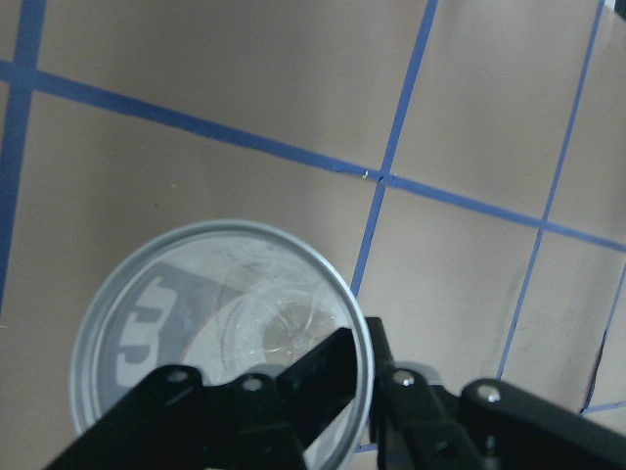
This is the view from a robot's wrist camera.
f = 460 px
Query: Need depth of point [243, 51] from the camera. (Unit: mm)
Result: approx. 283 mm
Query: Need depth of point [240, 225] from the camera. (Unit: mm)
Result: approx. 196 mm
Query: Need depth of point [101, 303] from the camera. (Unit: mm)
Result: approx. 167 mm
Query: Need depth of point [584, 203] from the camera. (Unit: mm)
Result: approx. 541 mm
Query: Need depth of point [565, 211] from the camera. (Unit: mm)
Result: approx. 523 mm
